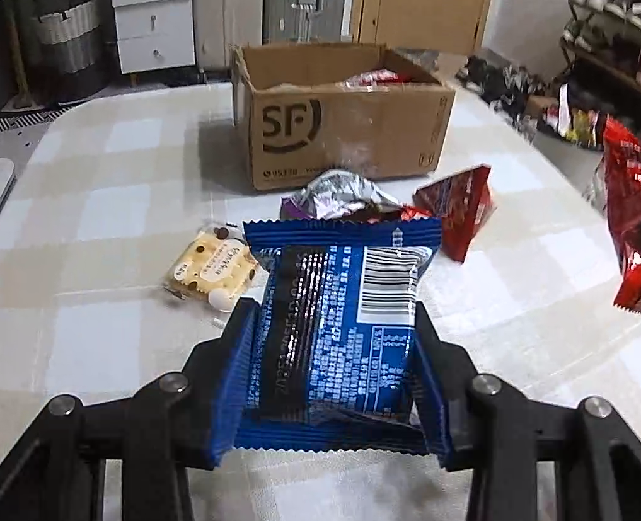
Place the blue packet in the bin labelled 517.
what depth is the point at (x=102, y=205) at 0.385 m
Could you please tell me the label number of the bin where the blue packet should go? The blue packet should go in the bin labelled 517.
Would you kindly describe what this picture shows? A black gripper holds a blue snack packet above a checked tablecloth, with other wrapped snacks and a cardboard box behind it.
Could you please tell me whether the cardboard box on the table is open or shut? The cardboard box is open at the top.
Is the red triangular packet at (x=459, y=207) less than 0.2 m out from the lens? Write 1 for yes and 0 for no. 0
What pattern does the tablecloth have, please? A pale beige and white check.
